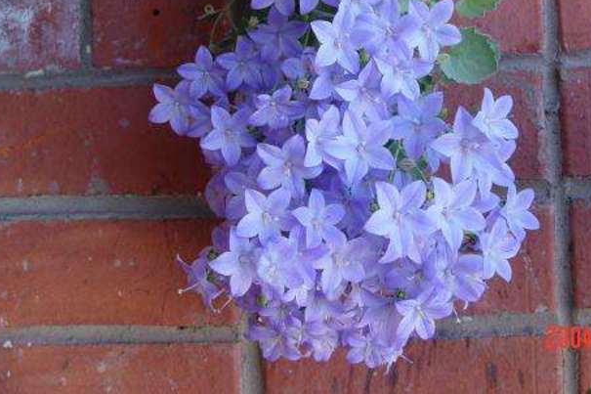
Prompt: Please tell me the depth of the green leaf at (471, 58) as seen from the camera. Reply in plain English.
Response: From the lens, the green leaf at (471, 58) is about 105.7 cm away.

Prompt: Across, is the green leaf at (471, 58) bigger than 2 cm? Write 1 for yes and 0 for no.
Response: 1

